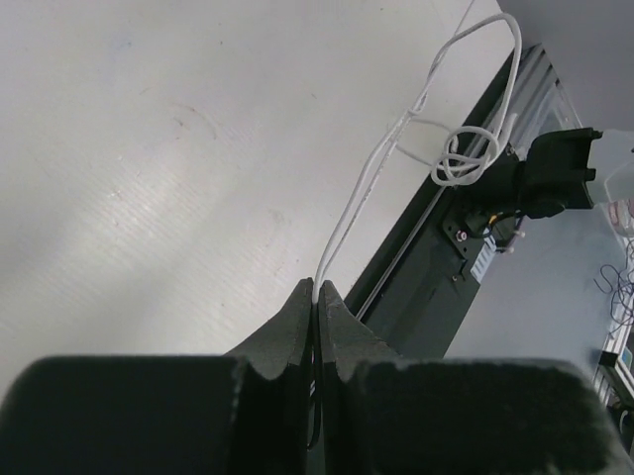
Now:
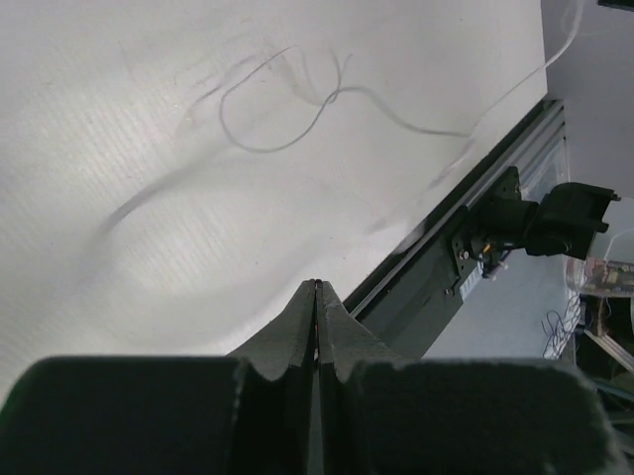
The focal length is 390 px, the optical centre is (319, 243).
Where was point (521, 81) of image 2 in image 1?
[480, 42]
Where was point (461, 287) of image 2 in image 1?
[471, 269]
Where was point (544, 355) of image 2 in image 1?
[612, 315]
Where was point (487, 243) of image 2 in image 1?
[490, 215]
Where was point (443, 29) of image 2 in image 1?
[365, 22]
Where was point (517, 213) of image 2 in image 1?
[504, 181]
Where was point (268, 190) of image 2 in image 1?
[214, 232]
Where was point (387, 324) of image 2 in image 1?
[392, 327]
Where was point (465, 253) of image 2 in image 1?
[462, 235]
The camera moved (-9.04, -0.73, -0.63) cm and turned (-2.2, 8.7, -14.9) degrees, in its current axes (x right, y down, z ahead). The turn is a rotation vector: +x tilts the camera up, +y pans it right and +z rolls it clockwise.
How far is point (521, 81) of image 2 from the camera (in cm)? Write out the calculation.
Match in image 1: (480, 42)
Lens distortion: small
Without the rotation = (480, 42) rotated by (2.2, -8.7, 14.9) degrees = (462, 74)
Disparity in x = 462 - 521 = -59 px
Pixels from centre = 462 - 319 = 143 px
Depth = (focal length · move right - pixels from centre · move ahead) / disparity = (390 · (-9.04) - 143 · (-0.63)) / (-59) = (-3525.6 - (-90.09)) / (-59) = -3435.51 / (-59) = 58.2 cm
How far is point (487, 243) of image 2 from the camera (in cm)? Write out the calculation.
Match in image 1: (490, 215)
Lens distortion: small
Without the rotation = (490, 215) rotated by (2.2, -8.7, 14.9) degrees = (427, 237)
Disparity in x = 427 - 487 = -60 px
Pixels from centre = 427 - 319 = 108 px
Depth = (focal length · move right - pixels from centre · move ahead) / disparity = (390 · (-9.04) - 108 · (-0.63)) / (-60) = (-3525.6 - (-68.04)) / (-60) = -3457.56 / (-60) = 57.6 cm
